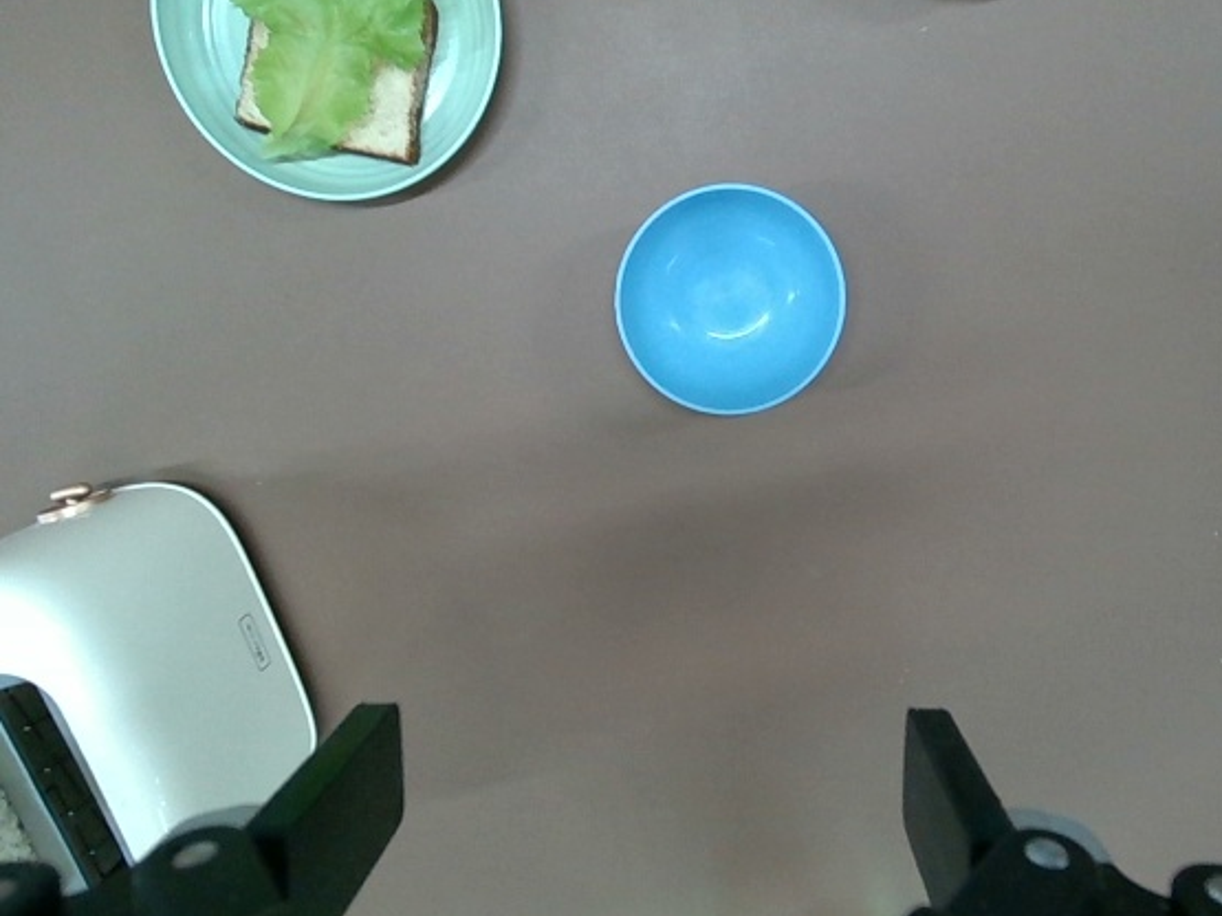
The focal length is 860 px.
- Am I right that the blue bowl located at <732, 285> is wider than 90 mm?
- yes
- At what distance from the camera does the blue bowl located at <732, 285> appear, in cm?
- around 54.0 cm
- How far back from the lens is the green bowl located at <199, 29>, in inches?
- around 19.8 in
